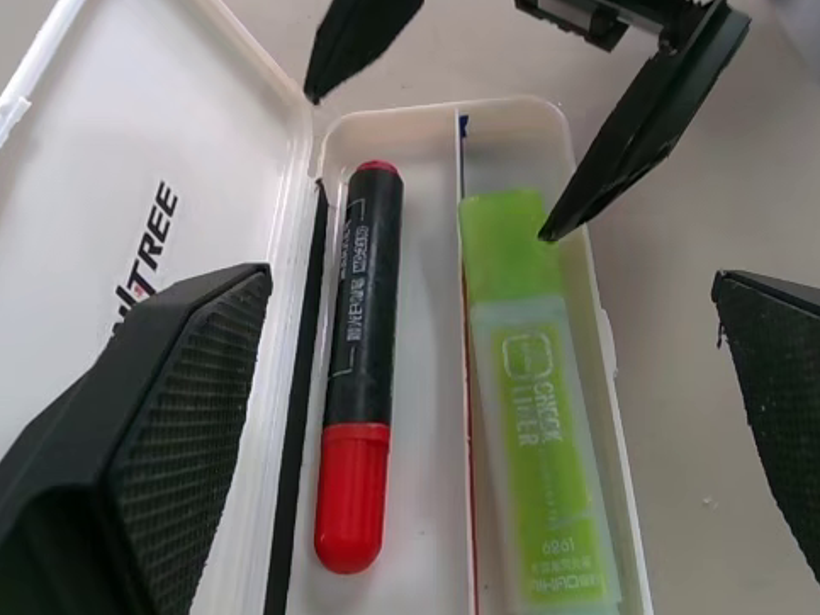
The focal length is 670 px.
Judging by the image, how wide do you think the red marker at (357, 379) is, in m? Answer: around 0.017 m
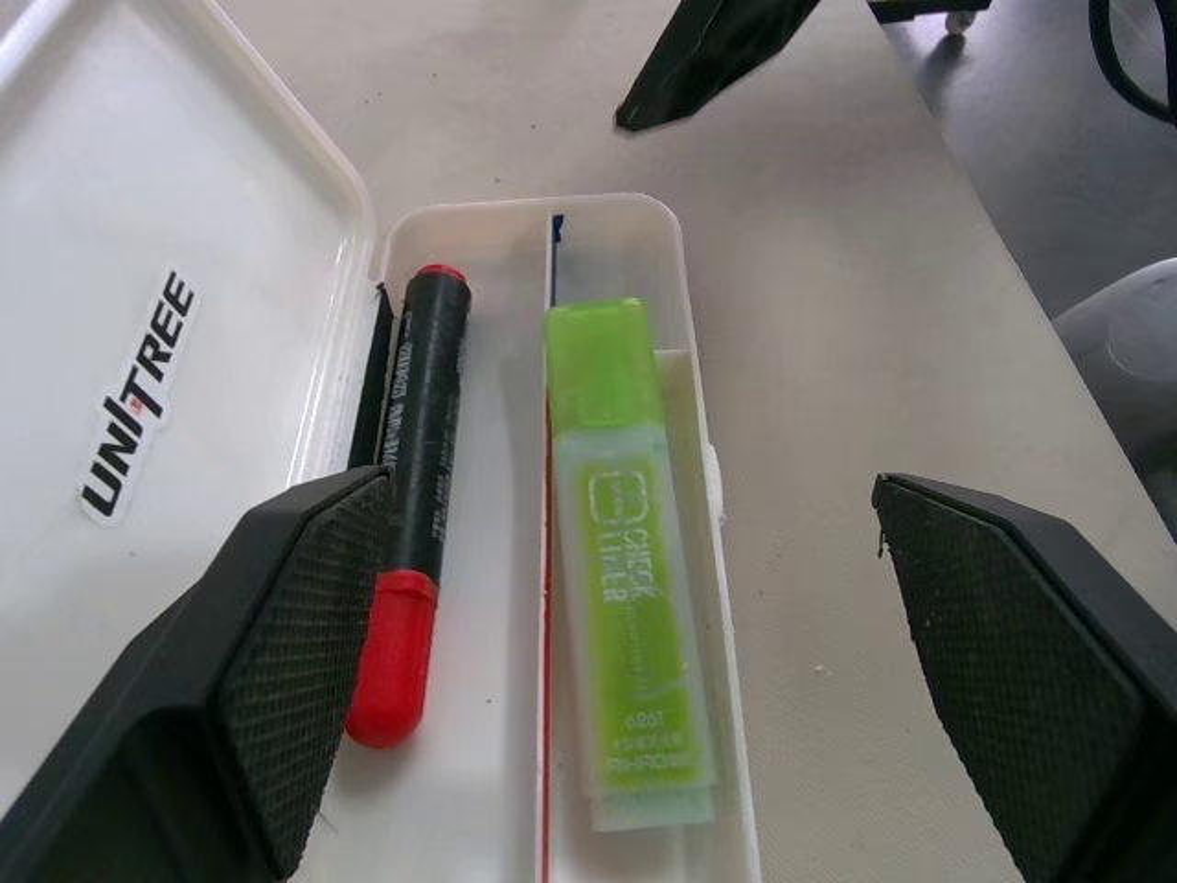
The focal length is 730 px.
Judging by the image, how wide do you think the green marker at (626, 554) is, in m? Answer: around 0.025 m
